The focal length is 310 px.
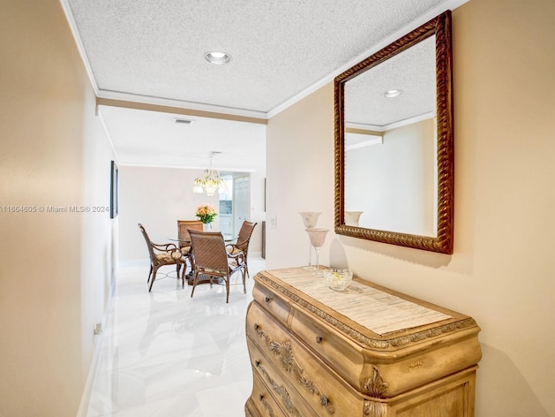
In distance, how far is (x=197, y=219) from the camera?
23.2ft

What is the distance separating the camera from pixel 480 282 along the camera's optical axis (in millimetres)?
1213

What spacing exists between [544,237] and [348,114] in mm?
1209

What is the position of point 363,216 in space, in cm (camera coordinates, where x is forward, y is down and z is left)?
(180, 4, -50)

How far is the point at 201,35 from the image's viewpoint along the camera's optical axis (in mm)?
1597

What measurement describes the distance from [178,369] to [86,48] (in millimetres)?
2344

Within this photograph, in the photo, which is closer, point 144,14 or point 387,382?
point 387,382

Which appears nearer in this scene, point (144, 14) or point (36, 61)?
point (36, 61)

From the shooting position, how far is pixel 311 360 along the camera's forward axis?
50.8 inches

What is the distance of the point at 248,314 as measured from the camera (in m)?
1.91

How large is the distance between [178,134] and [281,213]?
5.80 feet

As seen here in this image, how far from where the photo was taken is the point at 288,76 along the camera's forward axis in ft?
6.88

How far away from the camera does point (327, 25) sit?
1497 mm

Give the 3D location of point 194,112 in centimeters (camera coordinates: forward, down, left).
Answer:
(271, -85, 73)

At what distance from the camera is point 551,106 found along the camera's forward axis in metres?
1.01

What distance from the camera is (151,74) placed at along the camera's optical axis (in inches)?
82.1

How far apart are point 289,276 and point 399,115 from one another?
1.06 m

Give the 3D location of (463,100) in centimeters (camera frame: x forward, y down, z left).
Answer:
(127, -45, -77)

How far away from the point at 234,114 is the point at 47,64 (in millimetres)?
1770

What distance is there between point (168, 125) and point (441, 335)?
3044 millimetres

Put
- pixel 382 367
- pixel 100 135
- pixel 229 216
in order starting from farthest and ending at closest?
pixel 229 216 → pixel 100 135 → pixel 382 367

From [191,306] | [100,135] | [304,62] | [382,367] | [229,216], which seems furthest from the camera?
[229,216]

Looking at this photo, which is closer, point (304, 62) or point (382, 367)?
point (382, 367)
